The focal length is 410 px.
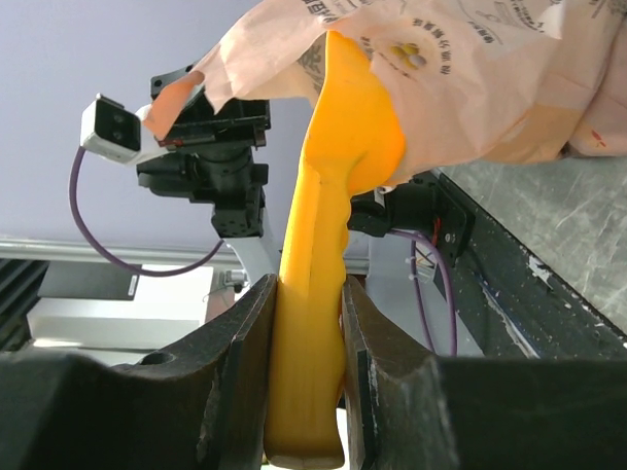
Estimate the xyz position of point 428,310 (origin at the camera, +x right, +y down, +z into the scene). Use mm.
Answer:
(154, 100, 537)

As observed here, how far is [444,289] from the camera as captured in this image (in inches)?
19.36

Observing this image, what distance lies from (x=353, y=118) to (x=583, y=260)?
214 millimetres

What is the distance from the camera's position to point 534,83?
0.21 m

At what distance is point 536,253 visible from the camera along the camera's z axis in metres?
0.33

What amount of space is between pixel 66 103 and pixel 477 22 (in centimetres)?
73.0

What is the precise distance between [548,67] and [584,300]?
166 millimetres

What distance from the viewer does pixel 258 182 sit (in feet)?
1.55

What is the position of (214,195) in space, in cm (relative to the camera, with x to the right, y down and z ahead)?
(-11.2, -4.5, 46.2)

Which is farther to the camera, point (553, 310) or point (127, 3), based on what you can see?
point (127, 3)

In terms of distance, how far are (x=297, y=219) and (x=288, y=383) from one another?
57 mm

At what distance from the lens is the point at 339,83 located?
7.21 inches

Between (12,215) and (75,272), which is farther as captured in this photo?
(75,272)

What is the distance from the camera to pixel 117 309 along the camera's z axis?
2.96 m

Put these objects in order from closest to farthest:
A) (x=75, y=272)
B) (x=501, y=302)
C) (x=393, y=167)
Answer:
(x=393, y=167)
(x=501, y=302)
(x=75, y=272)

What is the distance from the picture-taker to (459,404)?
31 mm

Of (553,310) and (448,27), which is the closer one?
(448,27)

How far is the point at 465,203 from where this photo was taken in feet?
1.50

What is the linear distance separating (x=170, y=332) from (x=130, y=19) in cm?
269.3

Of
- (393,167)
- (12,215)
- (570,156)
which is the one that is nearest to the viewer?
(393,167)

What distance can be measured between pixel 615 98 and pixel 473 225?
22.4cm

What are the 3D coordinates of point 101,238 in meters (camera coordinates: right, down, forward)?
(-0.408, 0.006, 0.786)

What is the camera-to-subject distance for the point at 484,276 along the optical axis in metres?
0.41
